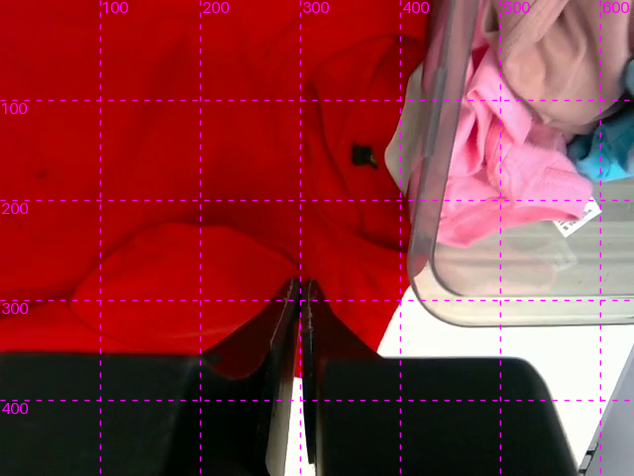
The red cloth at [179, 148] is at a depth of 23.7 cm.
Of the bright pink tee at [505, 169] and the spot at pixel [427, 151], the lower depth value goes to the spot at pixel [427, 151].
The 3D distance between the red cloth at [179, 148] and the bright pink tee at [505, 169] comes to 19.5 cm.
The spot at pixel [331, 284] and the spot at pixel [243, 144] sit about 11.6 cm from each other.
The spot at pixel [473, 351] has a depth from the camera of 33.3 cm.
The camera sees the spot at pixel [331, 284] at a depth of 28.4 cm.
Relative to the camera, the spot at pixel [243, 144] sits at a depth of 24.0 cm.
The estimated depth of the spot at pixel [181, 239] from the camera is 25.3 cm.
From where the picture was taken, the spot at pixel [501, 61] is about 18.2 cm away.
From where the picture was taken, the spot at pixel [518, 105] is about 20.1 cm away.
